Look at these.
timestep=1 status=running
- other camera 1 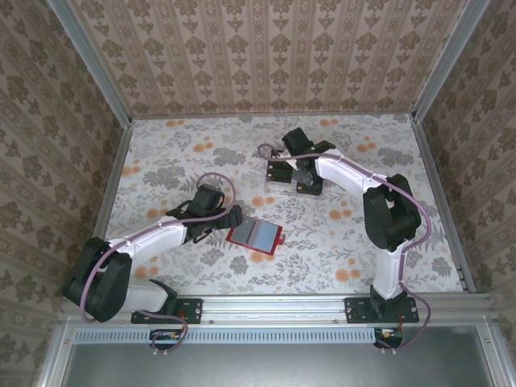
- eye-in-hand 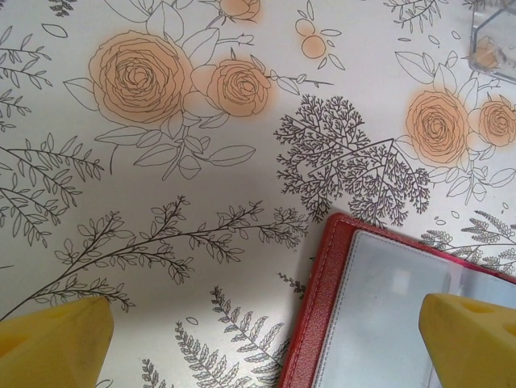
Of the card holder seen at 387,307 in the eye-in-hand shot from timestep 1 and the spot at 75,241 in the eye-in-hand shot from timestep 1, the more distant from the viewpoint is the card holder seen at 387,307 in the eye-in-hand shot from timestep 1.
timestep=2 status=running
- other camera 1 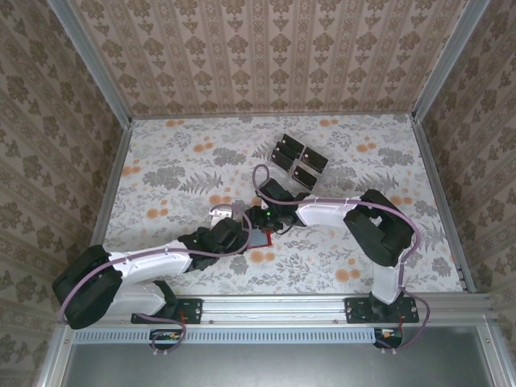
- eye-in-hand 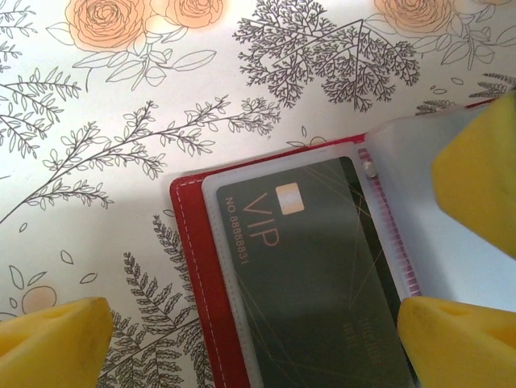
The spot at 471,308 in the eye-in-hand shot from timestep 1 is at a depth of 7.9 centimetres.
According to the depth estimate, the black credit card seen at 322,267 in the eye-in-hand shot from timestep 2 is 11.2 centimetres from the camera.
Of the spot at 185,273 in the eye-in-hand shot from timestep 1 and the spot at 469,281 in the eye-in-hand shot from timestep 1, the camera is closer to the spot at 185,273 in the eye-in-hand shot from timestep 1.
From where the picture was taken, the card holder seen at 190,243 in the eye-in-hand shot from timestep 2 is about 11.7 centimetres away.
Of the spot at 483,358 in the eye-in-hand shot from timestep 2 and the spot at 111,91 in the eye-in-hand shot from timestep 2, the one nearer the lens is the spot at 483,358 in the eye-in-hand shot from timestep 2.
